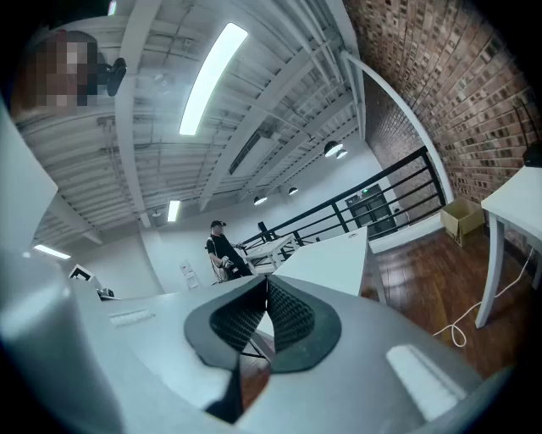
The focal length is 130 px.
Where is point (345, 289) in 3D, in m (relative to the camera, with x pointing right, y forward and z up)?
(0.250, 0.359, -0.256)

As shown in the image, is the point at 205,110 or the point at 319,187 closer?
the point at 205,110

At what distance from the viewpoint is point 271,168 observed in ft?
13.093

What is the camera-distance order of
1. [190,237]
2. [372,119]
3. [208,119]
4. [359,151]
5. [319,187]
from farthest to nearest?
1. [319,187]
2. [359,151]
3. [190,237]
4. [372,119]
5. [208,119]

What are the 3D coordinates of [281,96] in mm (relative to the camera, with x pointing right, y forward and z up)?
(158, 1474, 1707)

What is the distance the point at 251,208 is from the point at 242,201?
1.592 feet

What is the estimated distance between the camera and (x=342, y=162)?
490.3 cm

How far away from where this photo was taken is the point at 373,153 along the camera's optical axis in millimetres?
4137

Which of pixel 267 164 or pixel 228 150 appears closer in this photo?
pixel 228 150

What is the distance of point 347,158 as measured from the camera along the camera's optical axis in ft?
15.629

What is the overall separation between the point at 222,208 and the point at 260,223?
5.684ft

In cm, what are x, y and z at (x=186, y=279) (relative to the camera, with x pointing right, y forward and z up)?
(-252.5, 320.0, -197.8)

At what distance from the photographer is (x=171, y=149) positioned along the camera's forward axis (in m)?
1.737

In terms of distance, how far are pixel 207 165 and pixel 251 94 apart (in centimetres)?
181.5

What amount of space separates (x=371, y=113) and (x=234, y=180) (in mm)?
4198

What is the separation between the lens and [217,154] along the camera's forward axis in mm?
2546

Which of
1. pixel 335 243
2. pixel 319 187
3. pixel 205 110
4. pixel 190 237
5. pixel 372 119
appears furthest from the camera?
pixel 319 187

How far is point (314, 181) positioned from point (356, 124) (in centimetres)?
300.0

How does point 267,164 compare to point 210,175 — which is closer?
point 210,175

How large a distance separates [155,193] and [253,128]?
2.696m

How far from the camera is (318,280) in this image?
51.1 cm

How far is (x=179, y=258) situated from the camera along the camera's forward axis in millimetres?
3360

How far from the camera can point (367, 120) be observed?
2.500 meters
